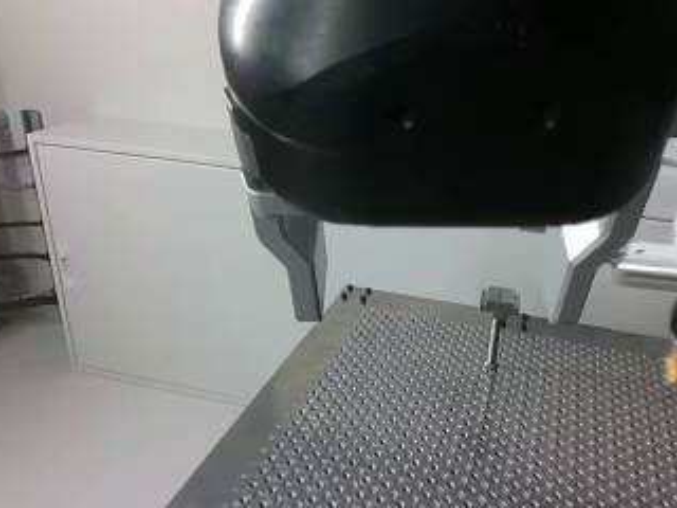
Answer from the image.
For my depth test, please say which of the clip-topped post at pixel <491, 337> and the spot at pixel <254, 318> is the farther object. I'd go with the spot at pixel <254, 318>.
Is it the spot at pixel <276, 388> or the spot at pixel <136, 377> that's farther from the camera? Looks like the spot at pixel <136, 377>.
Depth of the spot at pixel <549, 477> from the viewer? I'd say 25 inches.
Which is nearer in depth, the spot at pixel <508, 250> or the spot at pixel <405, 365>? The spot at pixel <405, 365>, by the look of it.
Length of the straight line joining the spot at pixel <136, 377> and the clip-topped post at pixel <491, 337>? Close to 54 inches.
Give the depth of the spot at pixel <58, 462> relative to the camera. It's about 64 inches away.
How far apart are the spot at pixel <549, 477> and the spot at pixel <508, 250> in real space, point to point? approx 32 inches
